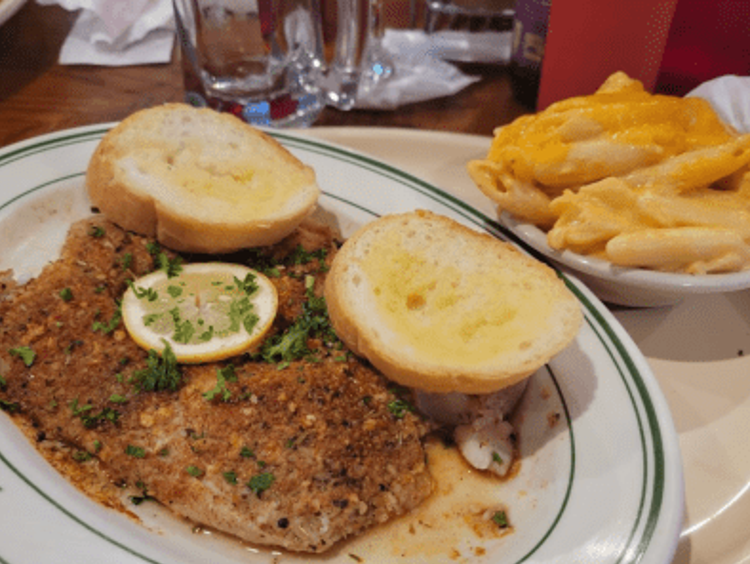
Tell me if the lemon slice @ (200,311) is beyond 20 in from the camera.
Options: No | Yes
No
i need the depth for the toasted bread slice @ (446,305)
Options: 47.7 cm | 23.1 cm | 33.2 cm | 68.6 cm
33.2 cm
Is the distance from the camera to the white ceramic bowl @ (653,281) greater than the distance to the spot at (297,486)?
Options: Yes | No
Yes
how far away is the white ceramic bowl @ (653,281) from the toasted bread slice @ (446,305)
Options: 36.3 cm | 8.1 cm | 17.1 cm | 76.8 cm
8.1 cm
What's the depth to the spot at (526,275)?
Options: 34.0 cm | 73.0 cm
34.0 cm
